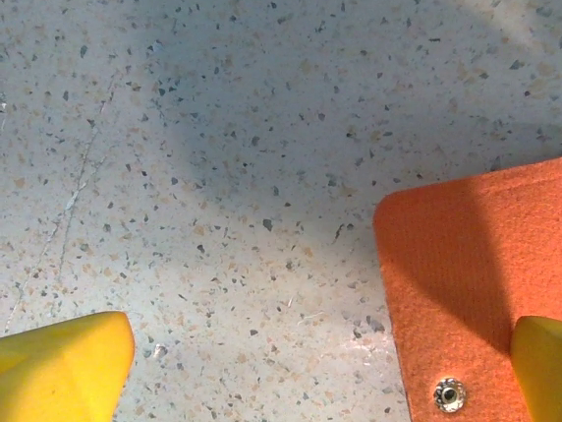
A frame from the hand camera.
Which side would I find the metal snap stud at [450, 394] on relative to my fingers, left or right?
right
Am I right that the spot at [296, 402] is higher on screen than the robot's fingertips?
no
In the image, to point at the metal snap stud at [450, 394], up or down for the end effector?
down
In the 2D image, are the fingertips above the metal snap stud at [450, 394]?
yes
